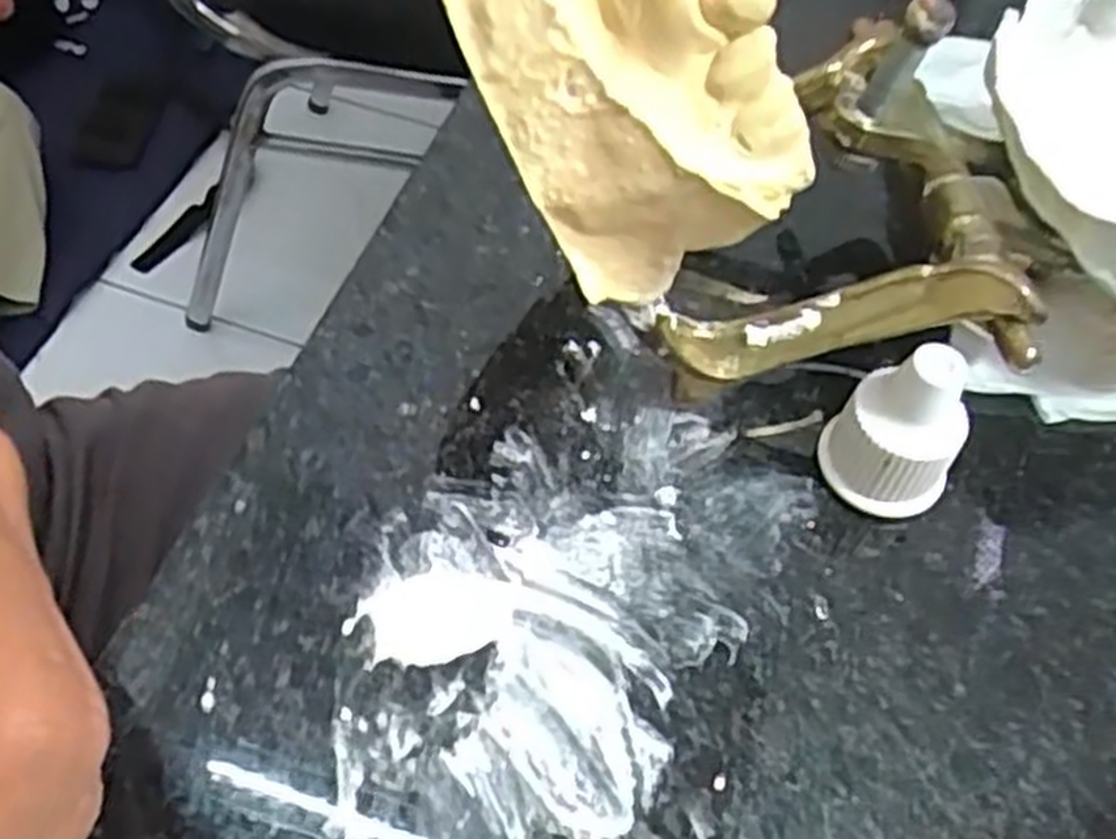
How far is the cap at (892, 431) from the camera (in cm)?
15.4
